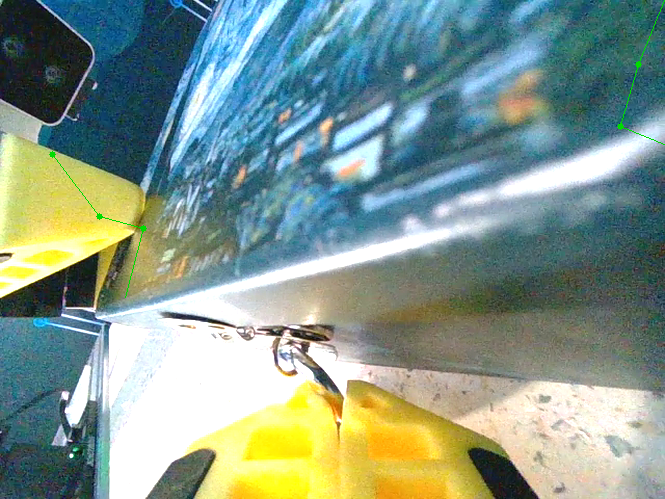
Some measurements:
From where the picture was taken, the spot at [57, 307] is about 7.1 in away.
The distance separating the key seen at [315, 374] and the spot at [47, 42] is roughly 7.1 in.
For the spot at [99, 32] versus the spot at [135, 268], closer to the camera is the spot at [135, 268].
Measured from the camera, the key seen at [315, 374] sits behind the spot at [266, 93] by 1.2 in.
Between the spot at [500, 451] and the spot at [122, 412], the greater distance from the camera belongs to the spot at [122, 412].
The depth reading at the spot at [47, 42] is 6.6 in.
